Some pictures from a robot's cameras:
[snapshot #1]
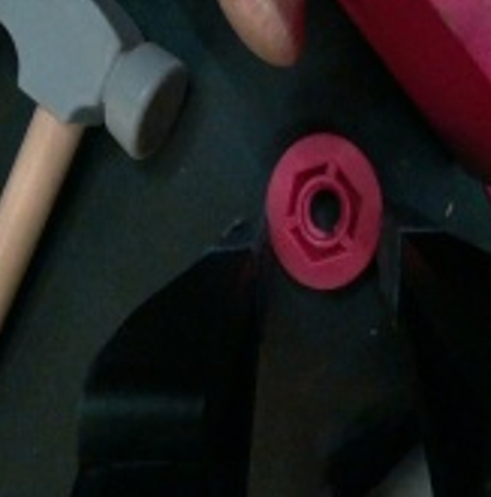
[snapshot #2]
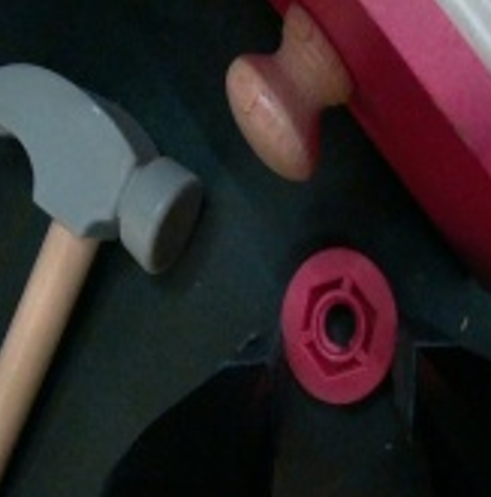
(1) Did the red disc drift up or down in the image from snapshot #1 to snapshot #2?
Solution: down
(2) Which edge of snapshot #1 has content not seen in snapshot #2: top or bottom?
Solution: bottom
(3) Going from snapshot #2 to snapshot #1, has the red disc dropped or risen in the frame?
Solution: risen
